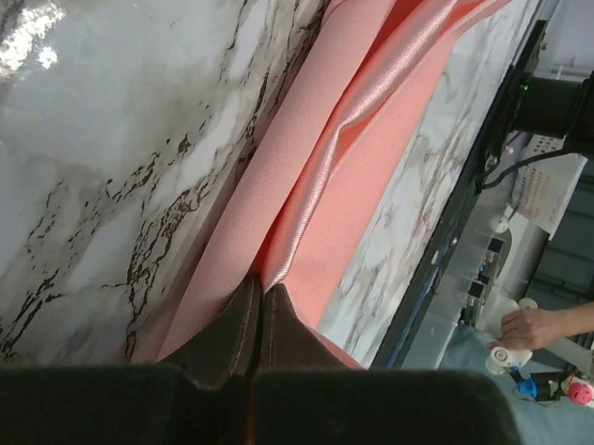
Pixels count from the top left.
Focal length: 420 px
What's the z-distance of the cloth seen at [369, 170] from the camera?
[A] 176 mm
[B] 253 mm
[A]
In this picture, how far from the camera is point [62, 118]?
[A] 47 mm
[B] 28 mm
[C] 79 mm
[C]
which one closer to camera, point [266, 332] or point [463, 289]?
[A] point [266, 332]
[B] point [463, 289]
[A]
